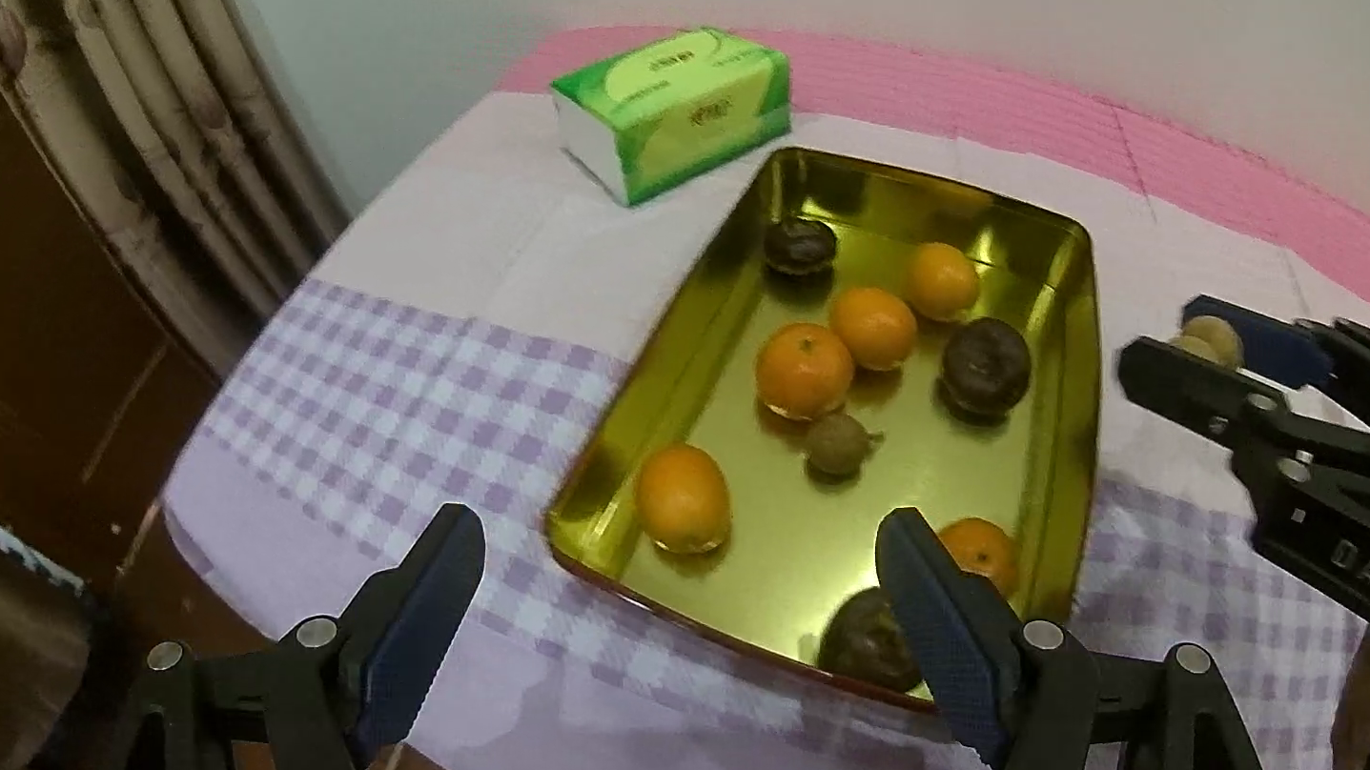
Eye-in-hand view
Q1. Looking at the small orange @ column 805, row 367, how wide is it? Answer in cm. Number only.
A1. 3.9

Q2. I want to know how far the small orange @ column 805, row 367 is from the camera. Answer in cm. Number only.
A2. 23.1

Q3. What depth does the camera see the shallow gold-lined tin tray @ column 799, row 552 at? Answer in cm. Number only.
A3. 21.6

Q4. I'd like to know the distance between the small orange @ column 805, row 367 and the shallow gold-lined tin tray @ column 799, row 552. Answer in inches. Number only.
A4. 2.9

